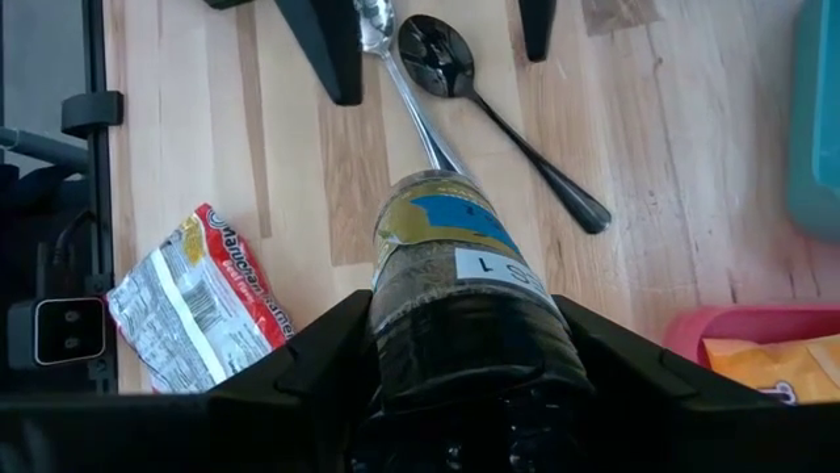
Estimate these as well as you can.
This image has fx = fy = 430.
[request] What distance along the pointing axis separates the jaws from the metal spoon at [436, 146]? Reply in plain English.
[reply] Projected onto the approach axis, the distance from the fingertips to the metal spoon at [436, 146] comes to 6.9 in.
[request] Identify whether the end effector should move up or down in the wrist image to point at the yellow noodle packet at [792, 368]. Reply in plain English.
[reply] In the gripper's camera frame, the direction toward the yellow noodle packet at [792, 368] is down.
[request] Based on the wrist camera, what up or down move of the end effector aligns it with the black spoon at [436, 54]? Reply in plain English.
[reply] In the tool frame, the up-or-down offset from the tool line to the black spoon at [436, 54] is 2.7 in up.
